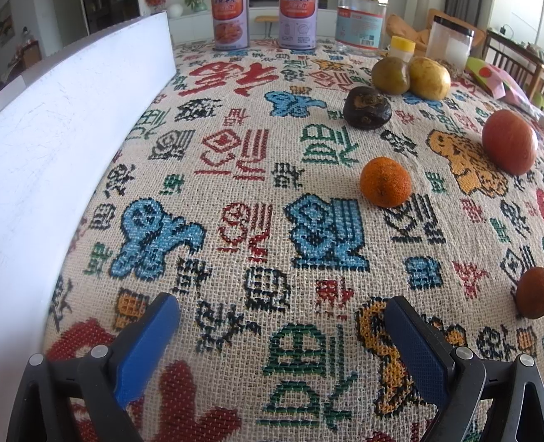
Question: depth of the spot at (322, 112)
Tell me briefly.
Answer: Seen from the camera, the spot at (322, 112) lies at a depth of 21.5cm.

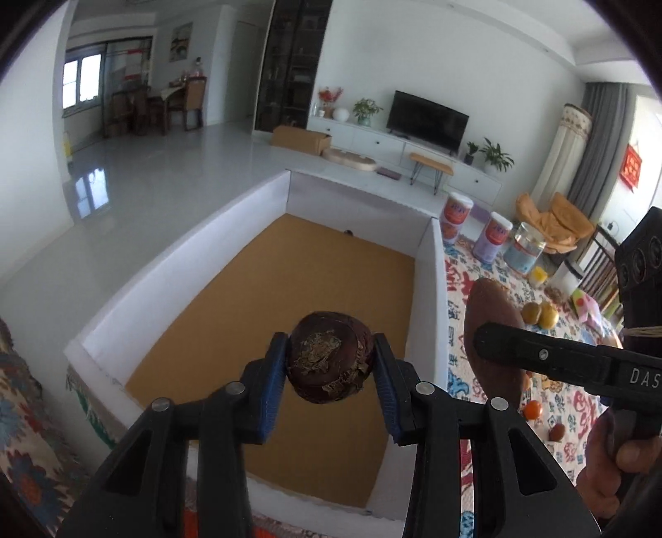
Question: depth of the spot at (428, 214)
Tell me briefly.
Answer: Seen from the camera, the spot at (428, 214) lies at a depth of 42.7cm.

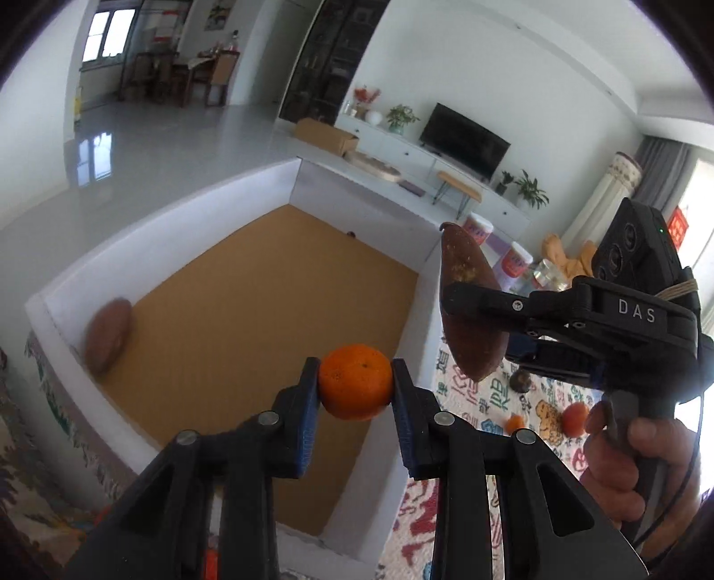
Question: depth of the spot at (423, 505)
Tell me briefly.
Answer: Seen from the camera, the spot at (423, 505) lies at a depth of 21.2cm.

